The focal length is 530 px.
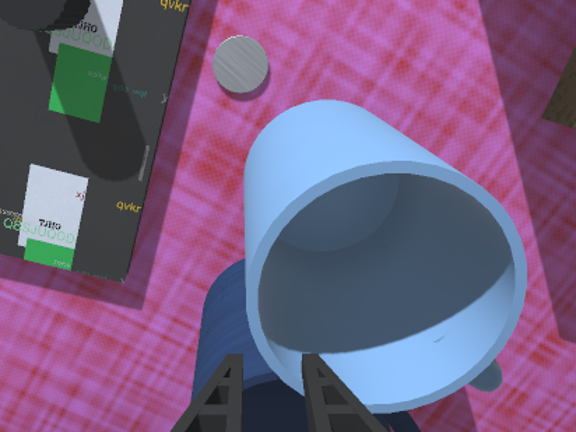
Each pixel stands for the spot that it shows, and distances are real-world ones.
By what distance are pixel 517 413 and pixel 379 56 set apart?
20.0cm

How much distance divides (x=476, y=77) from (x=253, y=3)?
98mm

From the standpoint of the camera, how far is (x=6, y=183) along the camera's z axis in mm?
214

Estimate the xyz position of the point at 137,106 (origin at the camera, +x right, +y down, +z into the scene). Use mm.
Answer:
(-61, -44, 208)

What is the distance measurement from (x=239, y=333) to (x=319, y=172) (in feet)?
0.267

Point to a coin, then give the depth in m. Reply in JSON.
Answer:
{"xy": [241, 65], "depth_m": 0.213}

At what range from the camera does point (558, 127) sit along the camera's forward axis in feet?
0.775

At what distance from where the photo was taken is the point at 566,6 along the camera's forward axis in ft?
0.717

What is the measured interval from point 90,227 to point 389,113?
0.451ft

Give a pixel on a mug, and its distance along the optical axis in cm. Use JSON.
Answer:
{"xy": [375, 260], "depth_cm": 22.1}

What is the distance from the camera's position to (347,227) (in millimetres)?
239

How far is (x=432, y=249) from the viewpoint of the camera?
7.51 inches

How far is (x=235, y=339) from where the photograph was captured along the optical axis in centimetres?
18.5

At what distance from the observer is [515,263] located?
13.6 centimetres

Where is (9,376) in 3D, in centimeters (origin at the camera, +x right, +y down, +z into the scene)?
(-13.8, 7.9, 25.6)

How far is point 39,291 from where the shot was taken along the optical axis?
24.2 cm
